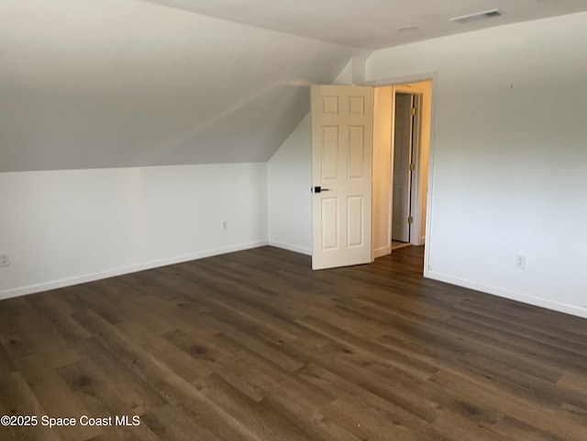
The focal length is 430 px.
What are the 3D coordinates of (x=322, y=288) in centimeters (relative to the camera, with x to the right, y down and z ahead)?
(29, 68, 429)

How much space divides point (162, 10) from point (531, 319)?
372 centimetres

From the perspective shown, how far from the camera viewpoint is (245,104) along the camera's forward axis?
15.4 feet

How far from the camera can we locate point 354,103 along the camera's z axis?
4766 millimetres

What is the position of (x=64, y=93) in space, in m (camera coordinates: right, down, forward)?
(-1.83, -1.02, 3.43)

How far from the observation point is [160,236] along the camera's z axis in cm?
510

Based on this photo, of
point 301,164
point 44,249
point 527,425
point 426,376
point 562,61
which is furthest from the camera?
point 301,164

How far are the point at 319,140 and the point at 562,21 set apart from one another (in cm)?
234

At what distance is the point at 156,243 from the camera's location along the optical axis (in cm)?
508

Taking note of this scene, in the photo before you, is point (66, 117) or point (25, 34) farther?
point (66, 117)

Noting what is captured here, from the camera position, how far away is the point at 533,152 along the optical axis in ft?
12.1

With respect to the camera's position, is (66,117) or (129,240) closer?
(66,117)

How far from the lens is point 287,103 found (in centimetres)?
507

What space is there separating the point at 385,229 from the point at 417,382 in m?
3.14

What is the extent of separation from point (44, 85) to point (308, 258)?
3.37m

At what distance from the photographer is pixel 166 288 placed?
434 centimetres

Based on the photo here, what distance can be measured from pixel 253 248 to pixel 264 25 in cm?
317

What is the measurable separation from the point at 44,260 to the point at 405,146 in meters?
4.67

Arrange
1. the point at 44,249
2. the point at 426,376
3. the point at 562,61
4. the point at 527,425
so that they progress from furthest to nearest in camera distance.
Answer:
1. the point at 44,249
2. the point at 562,61
3. the point at 426,376
4. the point at 527,425

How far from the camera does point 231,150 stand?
5422 mm

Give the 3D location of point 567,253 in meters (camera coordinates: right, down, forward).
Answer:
(2.28, 0.27, 3.58)

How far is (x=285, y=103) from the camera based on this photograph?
5.06m
